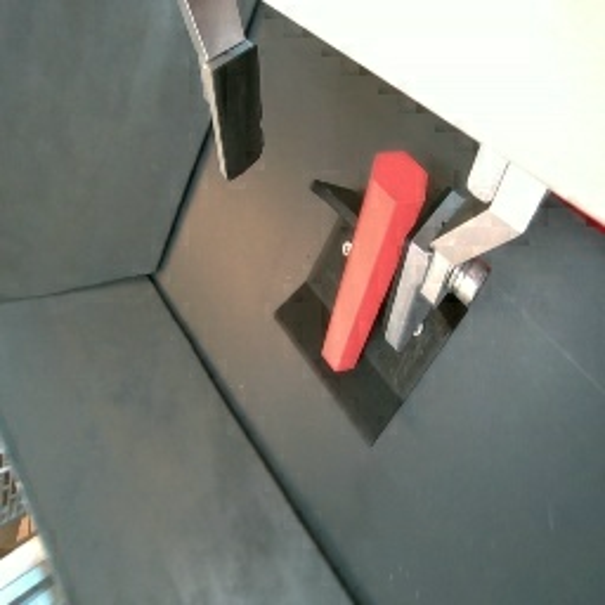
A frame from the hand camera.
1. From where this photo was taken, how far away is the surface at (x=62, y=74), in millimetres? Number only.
363
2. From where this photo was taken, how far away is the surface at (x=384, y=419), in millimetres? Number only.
300
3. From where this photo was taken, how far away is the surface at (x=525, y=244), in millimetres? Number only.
258
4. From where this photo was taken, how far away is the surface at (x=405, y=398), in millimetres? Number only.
307
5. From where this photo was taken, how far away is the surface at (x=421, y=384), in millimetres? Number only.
305
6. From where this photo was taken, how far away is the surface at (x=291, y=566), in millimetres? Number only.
357
